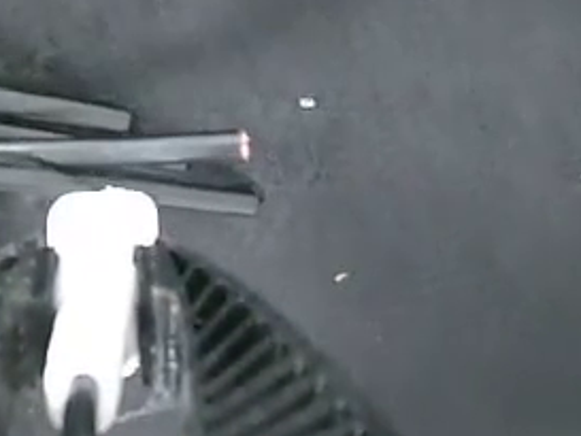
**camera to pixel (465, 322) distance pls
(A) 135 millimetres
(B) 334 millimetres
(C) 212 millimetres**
(C)

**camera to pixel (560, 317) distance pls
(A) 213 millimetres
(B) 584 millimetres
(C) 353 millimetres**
(A)

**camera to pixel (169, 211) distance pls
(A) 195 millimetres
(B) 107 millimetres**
(A)

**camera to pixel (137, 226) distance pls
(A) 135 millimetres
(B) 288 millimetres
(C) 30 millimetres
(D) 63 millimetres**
(A)

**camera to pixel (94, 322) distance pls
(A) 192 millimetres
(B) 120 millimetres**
(B)

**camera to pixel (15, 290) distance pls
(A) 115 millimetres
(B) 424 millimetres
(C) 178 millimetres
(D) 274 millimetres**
(A)

